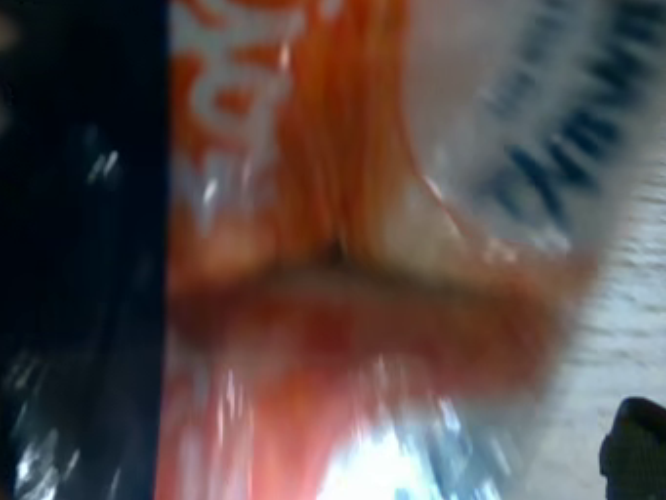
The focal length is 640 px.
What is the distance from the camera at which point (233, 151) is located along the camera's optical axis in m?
0.112

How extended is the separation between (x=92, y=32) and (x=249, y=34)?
2.5 centimetres

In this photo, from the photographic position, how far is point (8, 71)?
101 mm

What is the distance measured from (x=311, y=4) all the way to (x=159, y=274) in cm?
6.0

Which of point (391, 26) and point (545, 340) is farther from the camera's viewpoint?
point (545, 340)

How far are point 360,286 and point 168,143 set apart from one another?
0.048 metres

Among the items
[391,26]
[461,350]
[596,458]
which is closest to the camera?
[391,26]

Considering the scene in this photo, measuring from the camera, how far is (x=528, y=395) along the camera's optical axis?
0.155 m

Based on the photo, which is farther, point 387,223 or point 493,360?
point 493,360

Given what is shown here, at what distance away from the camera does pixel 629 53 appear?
0.107 meters

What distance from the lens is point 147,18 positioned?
0.323 ft

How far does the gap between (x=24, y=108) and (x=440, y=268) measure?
3.32 inches

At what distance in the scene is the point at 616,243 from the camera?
0.427 ft

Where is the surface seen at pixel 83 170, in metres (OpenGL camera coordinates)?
(-0.046, 0.014, -0.112)

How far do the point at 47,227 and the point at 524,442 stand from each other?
0.125 metres

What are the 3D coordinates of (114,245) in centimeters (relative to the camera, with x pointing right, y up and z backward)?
(-4.3, 0.1, -12.1)

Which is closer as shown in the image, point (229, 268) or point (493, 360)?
point (229, 268)

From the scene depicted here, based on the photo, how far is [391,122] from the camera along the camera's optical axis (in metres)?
0.112

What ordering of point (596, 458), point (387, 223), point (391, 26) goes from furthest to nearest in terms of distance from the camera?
point (596, 458) > point (387, 223) > point (391, 26)

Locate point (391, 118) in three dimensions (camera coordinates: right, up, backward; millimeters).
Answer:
(10, 23, -111)

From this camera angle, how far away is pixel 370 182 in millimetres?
118

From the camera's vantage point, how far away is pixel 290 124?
0.110 metres
